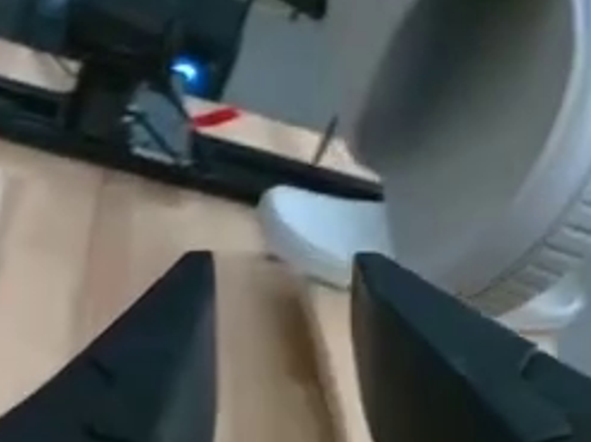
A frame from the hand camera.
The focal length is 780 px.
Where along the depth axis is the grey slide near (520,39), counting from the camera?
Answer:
19.3 cm
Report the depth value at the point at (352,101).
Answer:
21.4 cm
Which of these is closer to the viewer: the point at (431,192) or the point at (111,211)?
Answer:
The point at (431,192)
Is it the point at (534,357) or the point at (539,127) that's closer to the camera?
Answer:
The point at (534,357)
